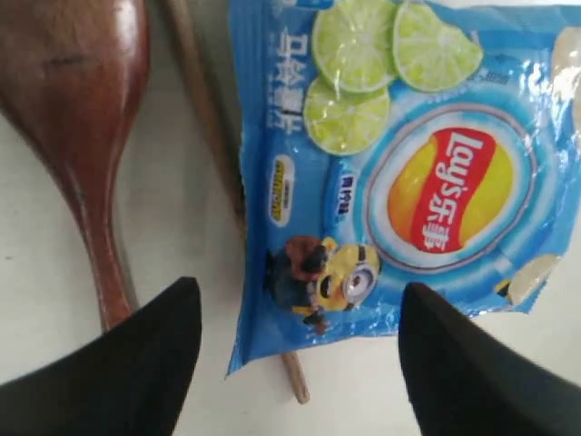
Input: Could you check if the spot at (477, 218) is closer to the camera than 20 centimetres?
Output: yes
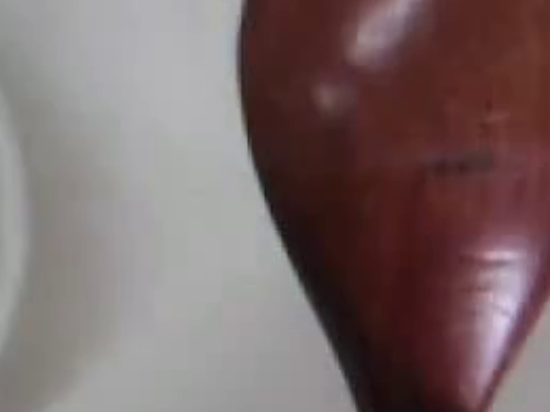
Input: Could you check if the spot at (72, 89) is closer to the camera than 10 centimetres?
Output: no
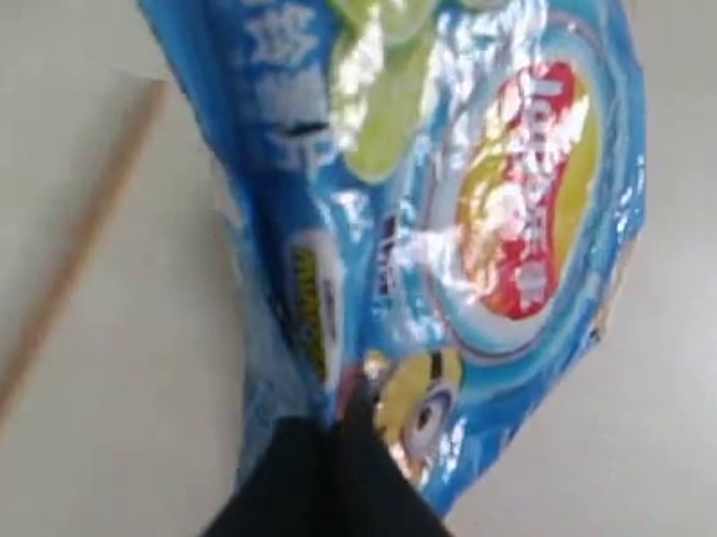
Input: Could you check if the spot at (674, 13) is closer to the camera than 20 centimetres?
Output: no
